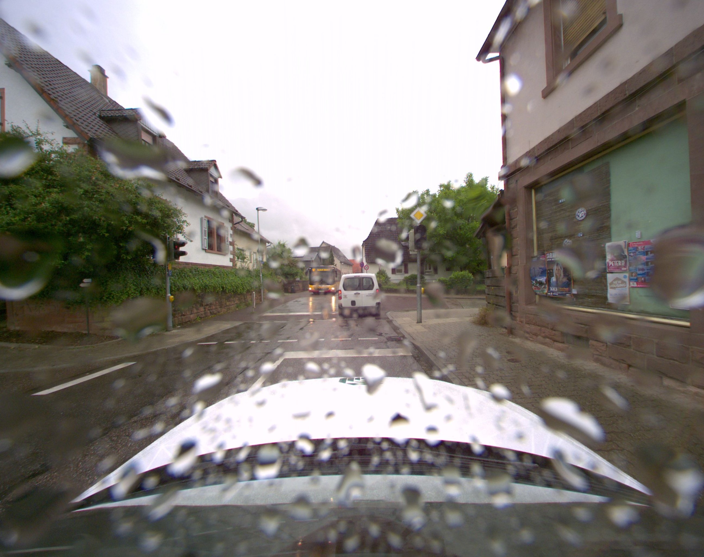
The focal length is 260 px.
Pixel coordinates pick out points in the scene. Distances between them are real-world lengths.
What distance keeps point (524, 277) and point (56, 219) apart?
1017 cm

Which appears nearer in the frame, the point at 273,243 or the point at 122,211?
the point at 122,211

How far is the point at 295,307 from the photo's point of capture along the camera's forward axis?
46.9ft

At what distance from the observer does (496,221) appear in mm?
7572

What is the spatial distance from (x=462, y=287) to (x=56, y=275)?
22.1 m

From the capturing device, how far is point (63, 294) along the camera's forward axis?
7.16 m

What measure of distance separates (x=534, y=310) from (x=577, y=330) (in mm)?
1006

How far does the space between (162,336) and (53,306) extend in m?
2.69

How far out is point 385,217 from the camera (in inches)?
349

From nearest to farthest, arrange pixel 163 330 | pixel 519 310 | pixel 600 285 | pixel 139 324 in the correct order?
pixel 600 285 < pixel 519 310 < pixel 139 324 < pixel 163 330

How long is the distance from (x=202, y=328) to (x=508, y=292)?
9.39 meters

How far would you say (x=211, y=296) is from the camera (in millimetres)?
11976

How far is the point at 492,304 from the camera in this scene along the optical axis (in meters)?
7.46

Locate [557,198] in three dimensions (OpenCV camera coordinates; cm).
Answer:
(369, -141, 485)

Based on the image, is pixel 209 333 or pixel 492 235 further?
pixel 209 333

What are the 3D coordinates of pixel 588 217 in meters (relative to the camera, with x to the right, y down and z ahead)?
(3.66, -0.92, 4.16)

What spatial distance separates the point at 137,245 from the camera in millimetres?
7426

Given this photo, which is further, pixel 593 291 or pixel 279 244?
pixel 279 244

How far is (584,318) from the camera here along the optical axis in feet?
13.2

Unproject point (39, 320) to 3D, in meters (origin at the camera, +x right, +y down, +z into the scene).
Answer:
(-8.80, 1.19, 7.29)

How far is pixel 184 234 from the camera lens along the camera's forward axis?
27.8 ft

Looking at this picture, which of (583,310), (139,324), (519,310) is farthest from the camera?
(139,324)

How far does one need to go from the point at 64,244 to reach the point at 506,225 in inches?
393
